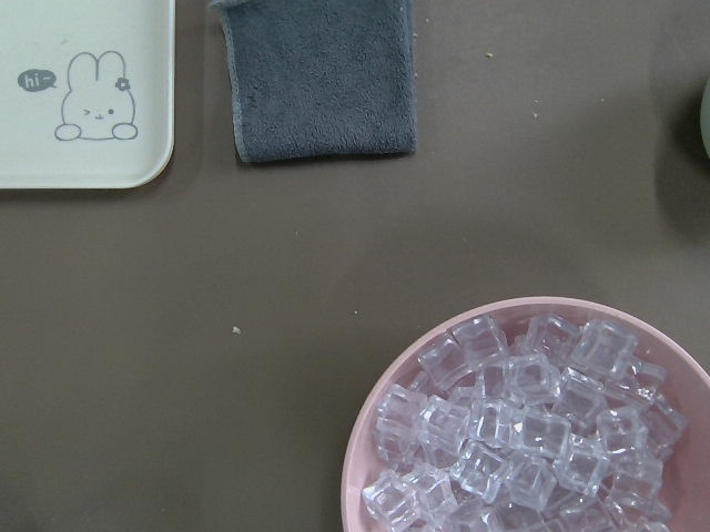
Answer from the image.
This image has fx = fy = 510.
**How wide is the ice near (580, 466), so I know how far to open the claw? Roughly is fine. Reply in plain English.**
The breadth of the ice near (580, 466) is about 26 millimetres.

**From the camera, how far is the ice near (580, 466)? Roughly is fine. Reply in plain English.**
Along the camera's viewing axis, the ice near (580, 466) is 282 millimetres out.

